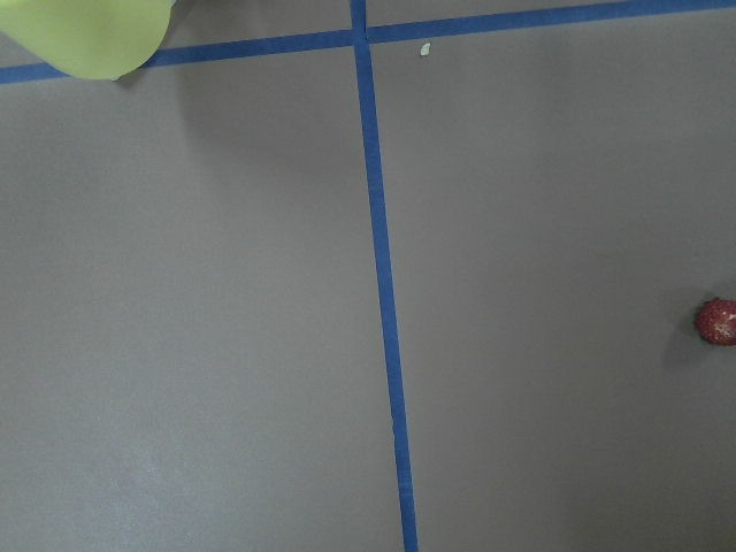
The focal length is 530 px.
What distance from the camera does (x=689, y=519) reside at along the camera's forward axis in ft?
1.25

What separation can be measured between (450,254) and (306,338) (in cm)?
11.2

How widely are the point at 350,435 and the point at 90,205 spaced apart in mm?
231

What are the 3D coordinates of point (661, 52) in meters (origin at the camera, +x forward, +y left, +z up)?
(0.334, -0.184, 0.142)

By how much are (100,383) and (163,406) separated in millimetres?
46

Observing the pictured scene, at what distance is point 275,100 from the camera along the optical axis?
338 mm

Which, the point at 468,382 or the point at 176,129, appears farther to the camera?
the point at 468,382

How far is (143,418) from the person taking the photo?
37.0 cm

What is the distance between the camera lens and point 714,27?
331mm

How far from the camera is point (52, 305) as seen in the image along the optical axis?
1.173 feet

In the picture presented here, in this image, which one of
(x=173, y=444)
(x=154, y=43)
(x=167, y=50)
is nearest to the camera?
(x=154, y=43)

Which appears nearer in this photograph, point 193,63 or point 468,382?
point 193,63

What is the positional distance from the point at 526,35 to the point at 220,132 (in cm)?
20.1

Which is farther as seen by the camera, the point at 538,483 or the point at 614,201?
the point at 538,483

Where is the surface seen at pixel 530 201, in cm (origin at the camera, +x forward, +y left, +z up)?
(34.8, -10.5, 5.0)

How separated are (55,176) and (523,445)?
1.184 ft

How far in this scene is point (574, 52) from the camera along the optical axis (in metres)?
0.33

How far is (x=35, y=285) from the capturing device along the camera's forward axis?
355mm

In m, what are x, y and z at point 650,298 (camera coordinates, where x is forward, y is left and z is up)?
(0.357, -0.188, -0.013)

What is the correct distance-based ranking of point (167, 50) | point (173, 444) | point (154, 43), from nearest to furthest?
point (154, 43) → point (167, 50) → point (173, 444)

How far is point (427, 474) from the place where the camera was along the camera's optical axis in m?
0.38

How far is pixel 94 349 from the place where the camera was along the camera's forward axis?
1.189ft

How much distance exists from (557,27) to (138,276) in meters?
0.31
